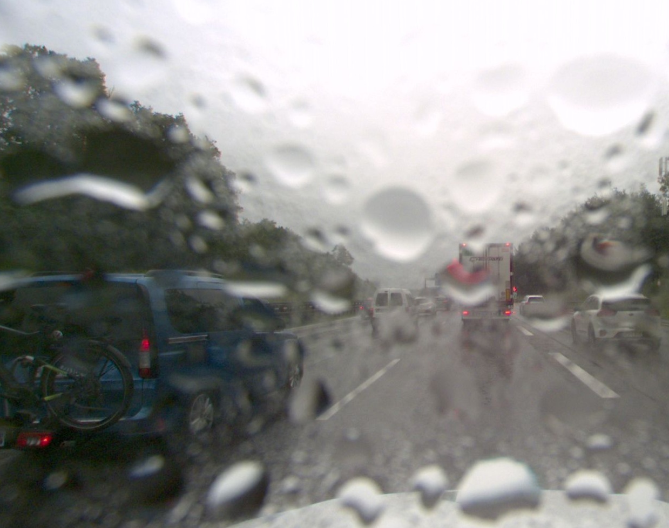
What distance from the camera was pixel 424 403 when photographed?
728 cm

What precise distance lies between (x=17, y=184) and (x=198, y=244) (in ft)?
90.2

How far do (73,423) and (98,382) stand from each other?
38cm

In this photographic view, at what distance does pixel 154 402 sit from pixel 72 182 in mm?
68196

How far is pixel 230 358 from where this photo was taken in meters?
6.32

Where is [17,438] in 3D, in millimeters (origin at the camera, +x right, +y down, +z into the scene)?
(-2158, 1259, 4478)

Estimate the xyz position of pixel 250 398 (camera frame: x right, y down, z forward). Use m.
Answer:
(-0.93, 1.65, 6.91)

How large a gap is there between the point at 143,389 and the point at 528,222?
852 inches

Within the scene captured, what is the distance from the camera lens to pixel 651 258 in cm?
6887

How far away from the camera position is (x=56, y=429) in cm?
452

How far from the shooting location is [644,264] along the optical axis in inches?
2682

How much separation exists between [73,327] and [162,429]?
1.12m

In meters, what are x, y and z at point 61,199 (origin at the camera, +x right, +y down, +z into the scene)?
(-26.74, -6.45, 65.10)

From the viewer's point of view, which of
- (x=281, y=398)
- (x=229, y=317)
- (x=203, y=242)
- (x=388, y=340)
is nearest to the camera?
(x=229, y=317)

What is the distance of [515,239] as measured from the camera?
2358cm

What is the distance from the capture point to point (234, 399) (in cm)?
664

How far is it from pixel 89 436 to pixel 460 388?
21199mm

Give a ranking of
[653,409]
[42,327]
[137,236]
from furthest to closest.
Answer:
[137,236] > [653,409] > [42,327]

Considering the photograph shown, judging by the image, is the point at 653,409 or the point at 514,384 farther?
the point at 514,384

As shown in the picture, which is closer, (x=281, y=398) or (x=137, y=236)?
(x=281, y=398)

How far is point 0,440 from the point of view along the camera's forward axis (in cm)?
435

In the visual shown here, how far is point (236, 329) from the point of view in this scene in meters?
6.79

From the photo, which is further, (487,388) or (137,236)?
(137,236)
